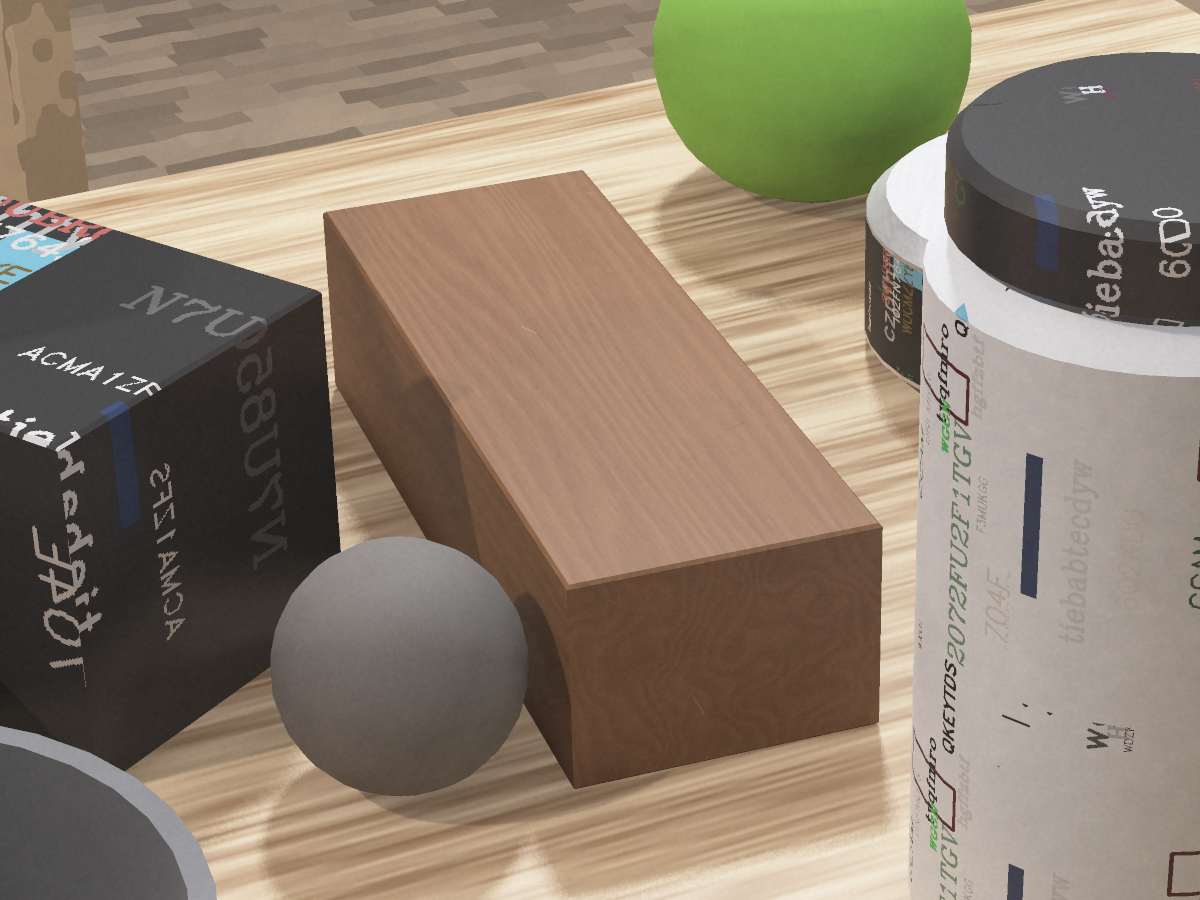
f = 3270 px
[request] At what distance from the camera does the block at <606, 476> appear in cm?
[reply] 55.8 centimeters
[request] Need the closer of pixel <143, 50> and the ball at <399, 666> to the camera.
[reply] The ball at <399, 666>
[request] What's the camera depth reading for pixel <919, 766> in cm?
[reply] 49.1 centimeters
